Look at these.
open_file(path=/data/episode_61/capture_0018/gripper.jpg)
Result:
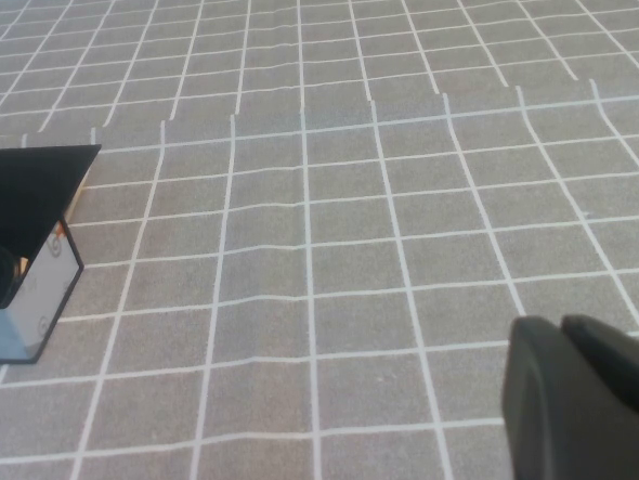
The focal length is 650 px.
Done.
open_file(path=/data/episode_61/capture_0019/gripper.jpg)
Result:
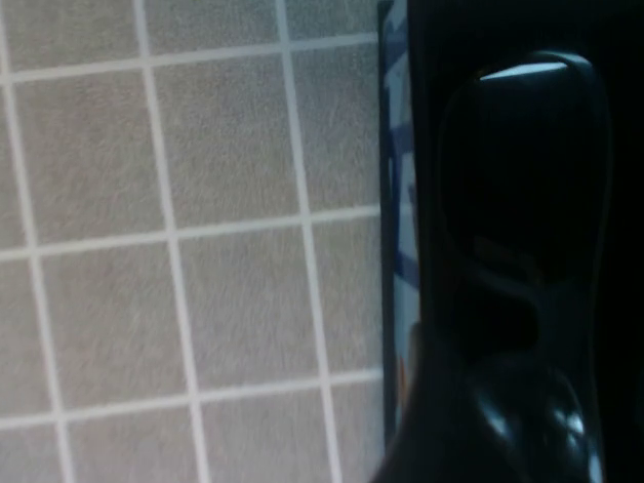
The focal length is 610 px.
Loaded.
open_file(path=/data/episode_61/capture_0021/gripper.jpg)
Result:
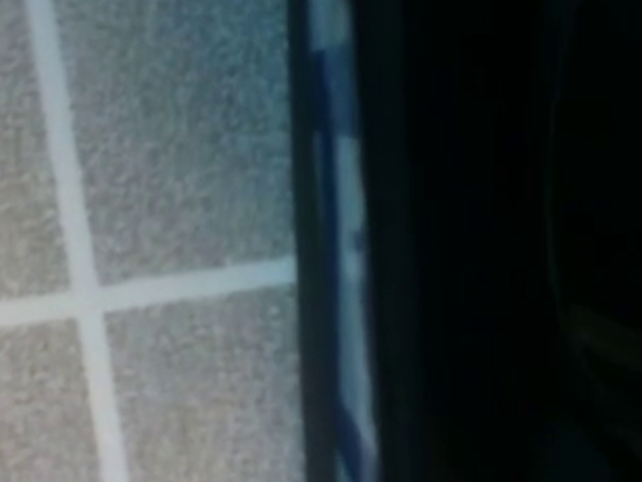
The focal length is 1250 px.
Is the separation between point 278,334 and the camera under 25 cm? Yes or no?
Yes.
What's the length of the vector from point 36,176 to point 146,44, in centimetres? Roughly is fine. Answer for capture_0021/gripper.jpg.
2 cm.
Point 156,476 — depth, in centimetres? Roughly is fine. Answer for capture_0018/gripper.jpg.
26 cm.
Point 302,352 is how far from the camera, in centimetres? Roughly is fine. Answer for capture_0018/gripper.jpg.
30 cm.
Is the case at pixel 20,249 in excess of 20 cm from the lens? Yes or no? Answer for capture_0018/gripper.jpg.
Yes.
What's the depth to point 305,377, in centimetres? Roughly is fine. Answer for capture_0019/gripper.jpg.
19 cm.
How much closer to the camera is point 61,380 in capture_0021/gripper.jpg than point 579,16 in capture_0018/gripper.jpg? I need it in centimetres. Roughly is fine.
44 cm.
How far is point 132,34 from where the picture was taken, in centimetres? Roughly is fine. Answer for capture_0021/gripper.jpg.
13 cm.
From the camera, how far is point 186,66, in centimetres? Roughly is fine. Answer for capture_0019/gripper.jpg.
18 cm.
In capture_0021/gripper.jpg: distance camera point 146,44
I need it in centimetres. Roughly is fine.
13 cm.
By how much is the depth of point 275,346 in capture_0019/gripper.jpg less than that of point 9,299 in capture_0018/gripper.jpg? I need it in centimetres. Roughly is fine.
11 cm.
